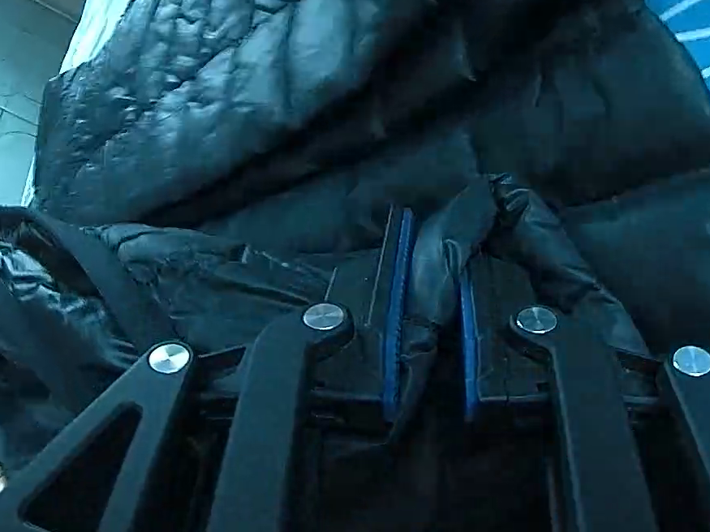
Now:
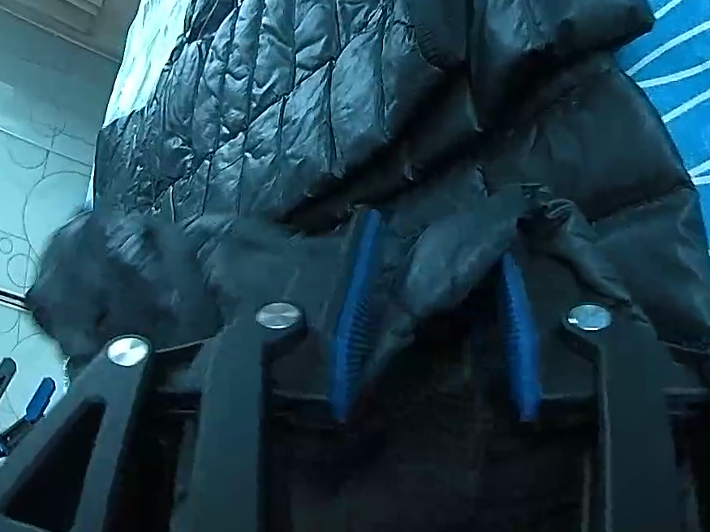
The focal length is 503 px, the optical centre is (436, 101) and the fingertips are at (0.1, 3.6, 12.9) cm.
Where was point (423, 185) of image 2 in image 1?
[396, 144]
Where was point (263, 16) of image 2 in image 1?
out of view
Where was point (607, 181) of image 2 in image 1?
[634, 144]
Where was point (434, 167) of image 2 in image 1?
[412, 123]
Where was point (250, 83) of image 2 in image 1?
[203, 26]
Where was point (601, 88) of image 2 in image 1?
[628, 34]
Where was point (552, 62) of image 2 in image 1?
out of view
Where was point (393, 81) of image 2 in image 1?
[371, 11]
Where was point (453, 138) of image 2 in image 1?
[438, 88]
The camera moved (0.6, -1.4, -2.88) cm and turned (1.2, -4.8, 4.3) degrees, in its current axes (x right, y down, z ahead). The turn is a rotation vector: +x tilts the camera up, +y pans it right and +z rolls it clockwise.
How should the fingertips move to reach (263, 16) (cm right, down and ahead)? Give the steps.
Match in image 1: out of view, so can't triangulate
Estimated depth ≈ 28.4 cm
Right of the camera ≈ -10.3 cm
Down from the camera ≈ -5.0 cm
From the fingertips = (right, down, depth) - fingertips = (-10.3, -5.0, 28.4) - (0.1, 3.6, 12.9) = (-10.4, -8.6, 15.5) cm
Would closing now pinch that exact spot? no
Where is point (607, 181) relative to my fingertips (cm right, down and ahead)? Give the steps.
Match in image 1: (634, 144)
Lens distortion: small
Corrected for the turn = (634, 144) rotated by (-1.2, 4.8, -4.3) degrees = (688, 139)
Parallax in x = 688 - 607 = 81 px
Pixels from centre = 688 - 436 = 252 px
Depth = (focal length × move right - pixels from centre × move ahead) / parallax = (503 × 0.6 - 252 × (-2.88)) / 81 = (301.8 - (-725.76)) / 81 = 1027.56 / 81 = 12.7 cm
Right of the camera ≈ 4.5 cm
Down from the camera ≈ 2.1 cm
From the fingertips = (right, down, depth) - fingertips = (4.5, 2.1, 12.7) - (0.1, 3.6, 12.9) = (4.4, -1.5, -0.2) cm
Would closing now pinch that exact spot? maybe
